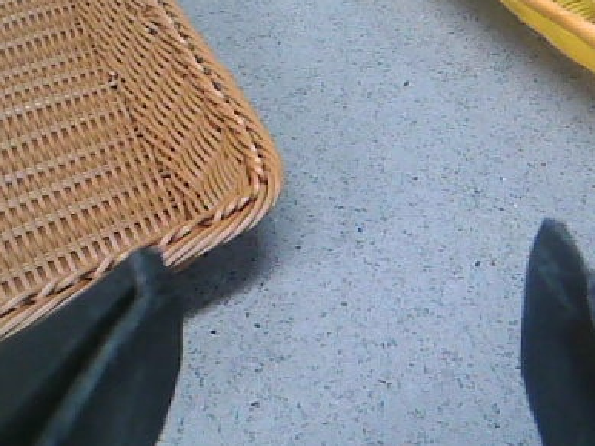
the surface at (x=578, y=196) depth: 39 centimetres.
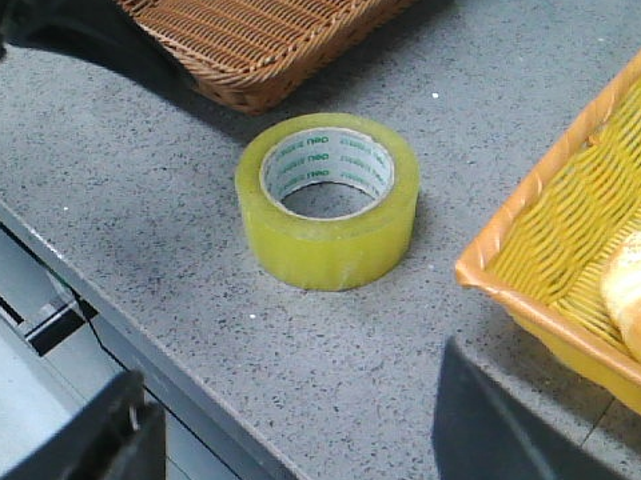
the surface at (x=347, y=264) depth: 38 centimetres.
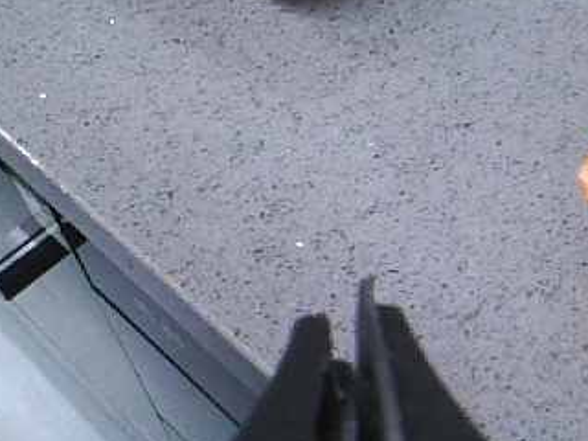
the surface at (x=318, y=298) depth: 37 centimetres.
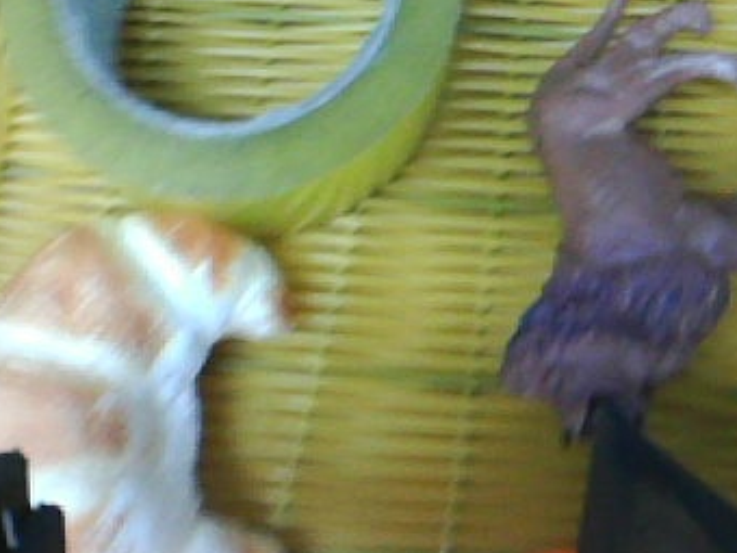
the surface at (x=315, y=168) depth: 24 centimetres.
